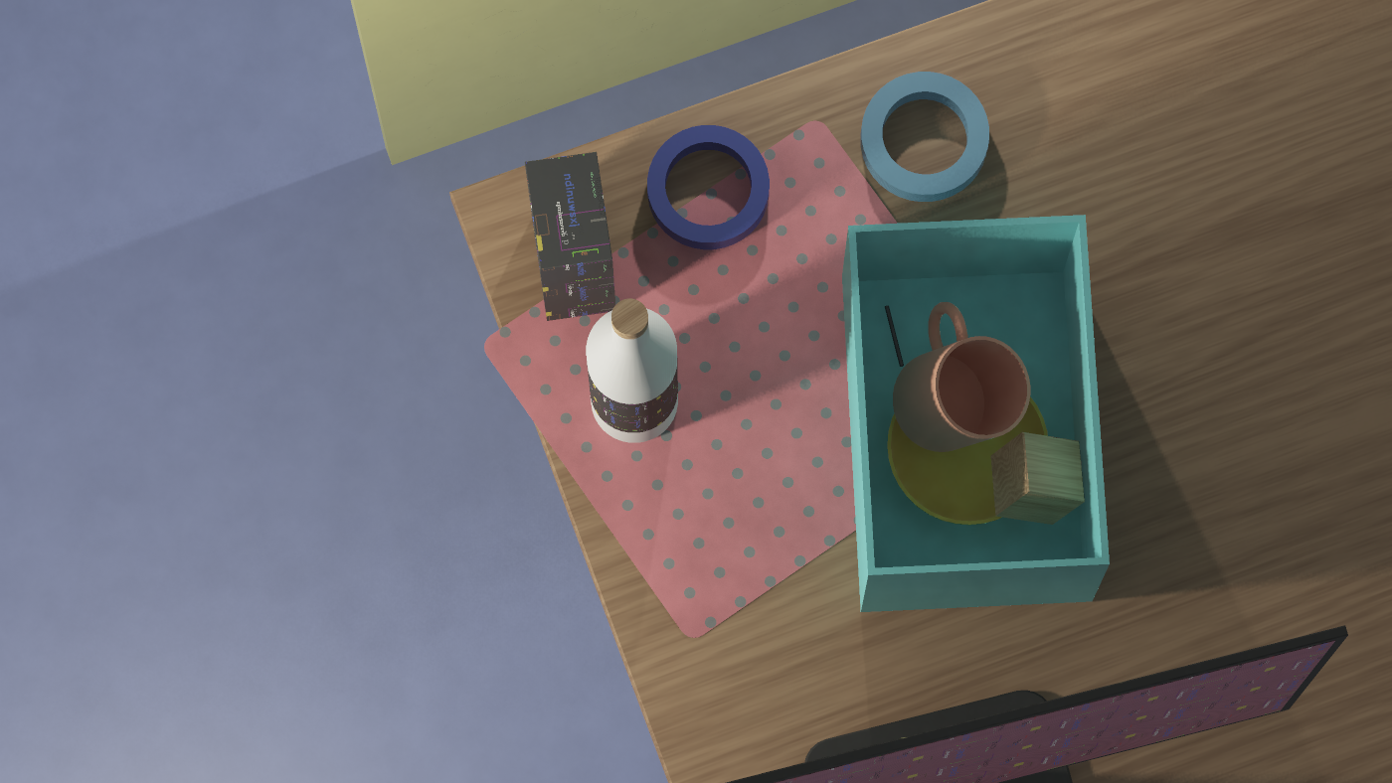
From this vantage point, how far off is the spot at (977,124), in meters? Use a full sentence.
=> The scene depth at the spot at (977,124) is 4.00 m.
In this picture, how far from the camera is the box at (571,235), in meters? Use a full sentence.
=> The box at (571,235) sits 3.81 m from the camera.
distance camera the mug at (959,389)
Measure in meters. Use a full sentence.
=> The camera sees the mug at (959,389) at a depth of 3.91 m.
Which one's nearer, the spot at (908,474) or the spot at (142,779)? Use a full sentence.
=> Of the spot at (908,474) and the spot at (142,779), nearest the camera position is the spot at (908,474).
Please report the distance between the lens and the spot at (767,537). Measure in meters. Use a full sentence.
=> The spot at (767,537) has a depth from the camera of 3.94 m.
